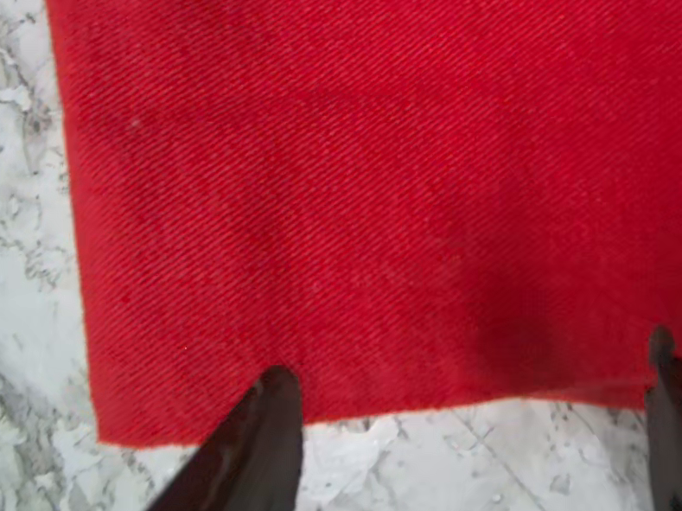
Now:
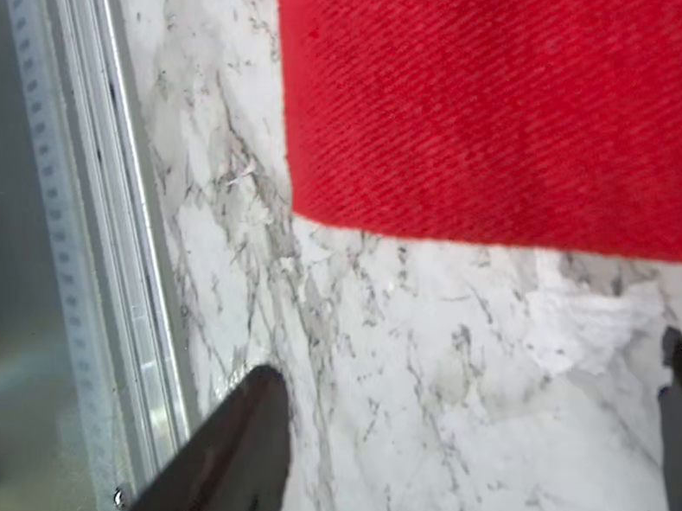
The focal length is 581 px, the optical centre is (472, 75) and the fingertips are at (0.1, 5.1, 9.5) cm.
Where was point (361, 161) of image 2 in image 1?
[175, 392]
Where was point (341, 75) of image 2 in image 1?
[153, 328]
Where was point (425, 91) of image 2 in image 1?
[226, 331]
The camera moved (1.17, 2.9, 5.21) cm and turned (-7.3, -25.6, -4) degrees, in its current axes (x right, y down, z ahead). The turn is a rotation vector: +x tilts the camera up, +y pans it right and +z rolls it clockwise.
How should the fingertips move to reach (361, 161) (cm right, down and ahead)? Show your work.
Same point in image 1: (175, 392)
Lens distortion: small, but non-square pixels can throw off triangulation
Depth by eye ≈ 9.7 cm
Right of the camera = (x − centre x) × depth ÷ focal length = (361 − 472) × 9.7 ÷ 581 = -1.9 cm
Down from the camera = (y − centre y) × depth ÷ focal length = (161 − 75) × 9.7 ÷ 581 = 1.4 cm
Offset = (right, down, depth) − fingertips = (-1.9, 1.4, 9.7) − (0.1, 5.1, 9.5) = (-2.0, -3.7, 0.2) cm
Between the fingers? no
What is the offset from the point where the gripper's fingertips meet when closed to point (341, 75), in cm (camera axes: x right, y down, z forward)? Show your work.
Same point in image 1: (153, 328)
Lens distortion: small, but non-square pixels can throw off triangulation
Depth by eye ≈ 9.9 cm
Right of the camera = (x − centre x) × depth ÷ focal length = (341 − 472) × 9.9 ÷ 581 = -2.2 cm
Down from the camera = (y − centre y) × depth ÷ focal length = (75 − 75) × 9.9 ÷ 581 = 0.0 cm
Offset = (right, down, depth) − fingertips = (-2.2, 0.0, 9.9) − (0.1, 5.1, 9.5) = (-2.3, -5.1, 0.4) cm
Between the fingers? no
